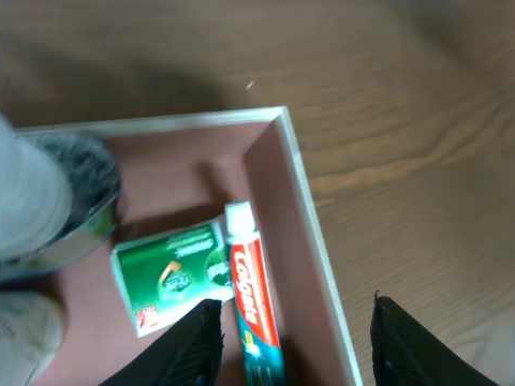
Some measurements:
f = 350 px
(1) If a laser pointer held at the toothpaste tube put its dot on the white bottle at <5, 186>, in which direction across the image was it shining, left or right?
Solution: Left.
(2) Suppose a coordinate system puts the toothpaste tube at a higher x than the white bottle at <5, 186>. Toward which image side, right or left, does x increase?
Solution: Right.
